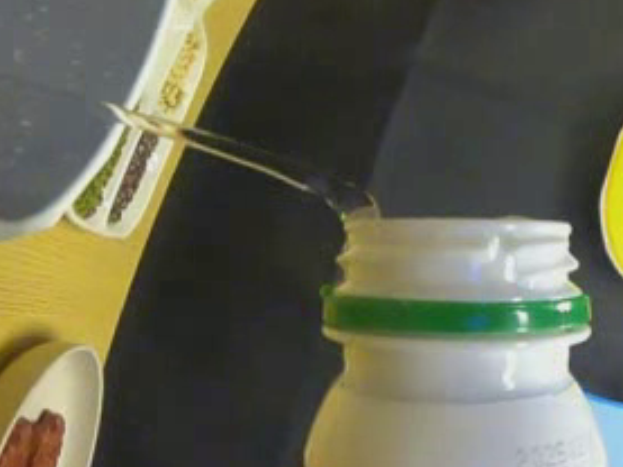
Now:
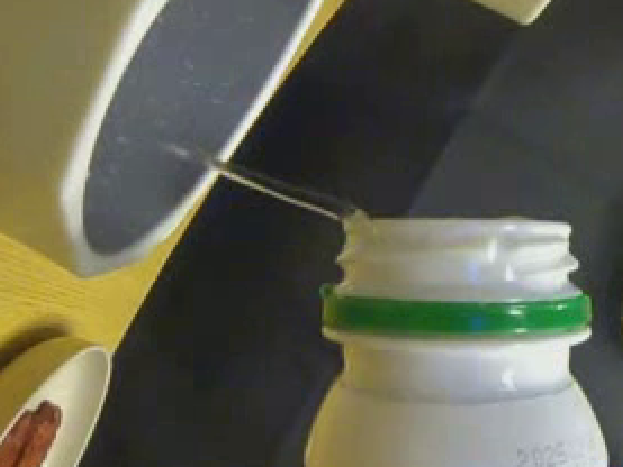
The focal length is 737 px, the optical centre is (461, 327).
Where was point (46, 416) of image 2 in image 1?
[48, 424]
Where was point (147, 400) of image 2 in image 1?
[149, 396]
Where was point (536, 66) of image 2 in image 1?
[471, 8]
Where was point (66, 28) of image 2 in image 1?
out of view
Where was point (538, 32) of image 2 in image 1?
out of view
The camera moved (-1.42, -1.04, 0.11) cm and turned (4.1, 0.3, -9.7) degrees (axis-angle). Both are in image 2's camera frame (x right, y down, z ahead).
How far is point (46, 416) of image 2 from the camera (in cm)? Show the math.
Same point in image 1: (48, 424)
Lens distortion: too large to triangulate
Depth by eye ≈ 35.0 cm
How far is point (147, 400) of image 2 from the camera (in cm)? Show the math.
Same point in image 1: (149, 396)
Lens distortion: too large to triangulate
Depth by eye ≈ 68.0 cm
